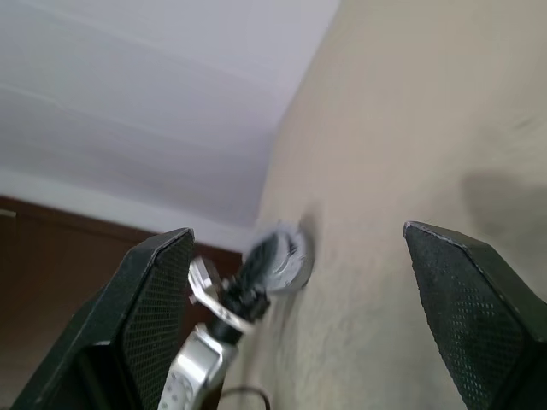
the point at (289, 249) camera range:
38.9 centimeters.
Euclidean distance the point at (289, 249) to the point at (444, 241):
31.1 centimeters.
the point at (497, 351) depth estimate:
6.3 centimeters.
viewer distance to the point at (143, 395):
6.7 centimeters.
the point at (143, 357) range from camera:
6.6 centimeters.
